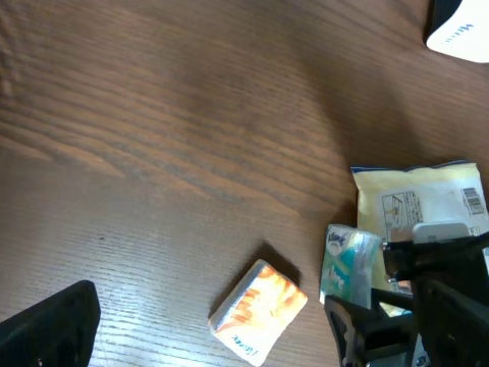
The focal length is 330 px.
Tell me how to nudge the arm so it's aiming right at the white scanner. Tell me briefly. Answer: It needs 20.8 centimetres to the right and 6.8 centimetres up.
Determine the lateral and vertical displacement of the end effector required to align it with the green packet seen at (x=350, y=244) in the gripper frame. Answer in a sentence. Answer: Move the gripper 8.0 centimetres to the right and 9.3 centimetres down.
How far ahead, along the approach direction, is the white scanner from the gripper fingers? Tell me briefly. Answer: 26.2 centimetres in the pointing direction.
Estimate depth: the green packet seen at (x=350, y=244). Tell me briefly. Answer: Roughly 27.4 centimetres from the viewpoint.
